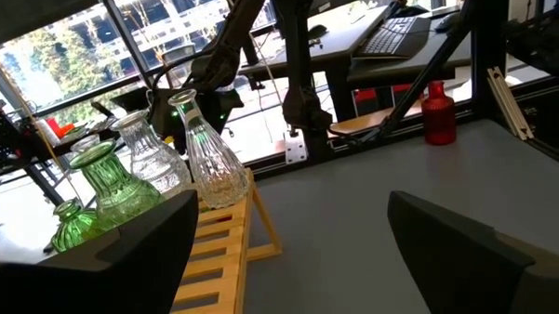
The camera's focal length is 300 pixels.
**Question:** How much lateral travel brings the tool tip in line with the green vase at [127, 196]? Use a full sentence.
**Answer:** Taken left-right from the claw, the green vase at [127, 196] is located 154mm to the left.

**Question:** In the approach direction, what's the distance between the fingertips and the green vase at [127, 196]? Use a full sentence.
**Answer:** Looking down the gripper's axis, the fingertips are behind the green vase at [127, 196] by 182mm.

